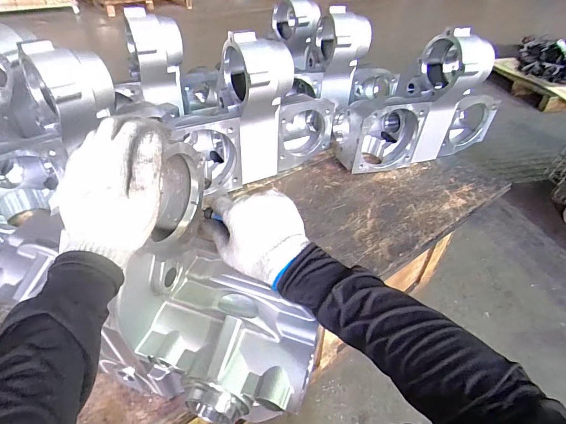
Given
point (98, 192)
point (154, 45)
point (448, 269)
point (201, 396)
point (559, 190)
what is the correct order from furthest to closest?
point (559, 190) → point (448, 269) → point (154, 45) → point (201, 396) → point (98, 192)

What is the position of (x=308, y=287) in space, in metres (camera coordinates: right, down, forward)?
(0.026, 0.078, 0.357)

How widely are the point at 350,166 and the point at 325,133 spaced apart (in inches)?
4.88

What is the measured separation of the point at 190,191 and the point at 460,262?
4.744ft

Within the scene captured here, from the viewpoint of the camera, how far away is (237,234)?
38.5cm

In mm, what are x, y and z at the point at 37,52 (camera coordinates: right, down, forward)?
(-414, -268, 580)

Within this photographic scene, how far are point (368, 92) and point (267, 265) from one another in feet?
3.514

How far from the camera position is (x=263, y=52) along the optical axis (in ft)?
2.199

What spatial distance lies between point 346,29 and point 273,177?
0.436 meters

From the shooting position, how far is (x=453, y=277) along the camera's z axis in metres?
1.479

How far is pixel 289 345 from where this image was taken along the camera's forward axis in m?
0.399

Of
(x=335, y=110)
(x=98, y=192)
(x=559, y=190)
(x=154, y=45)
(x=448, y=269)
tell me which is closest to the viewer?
(x=98, y=192)

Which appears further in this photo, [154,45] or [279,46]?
[154,45]

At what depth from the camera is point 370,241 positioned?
74.9cm

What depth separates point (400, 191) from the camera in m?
0.909

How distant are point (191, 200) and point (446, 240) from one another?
1.067 m

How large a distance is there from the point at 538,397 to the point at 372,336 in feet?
0.427

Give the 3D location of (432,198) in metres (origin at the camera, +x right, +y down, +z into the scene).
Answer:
(0.390, -0.035, 0.901)

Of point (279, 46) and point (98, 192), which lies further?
point (279, 46)

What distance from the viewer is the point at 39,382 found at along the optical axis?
0.731 feet

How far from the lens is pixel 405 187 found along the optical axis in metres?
0.928

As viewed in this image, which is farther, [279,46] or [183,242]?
[279,46]

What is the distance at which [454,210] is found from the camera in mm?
860
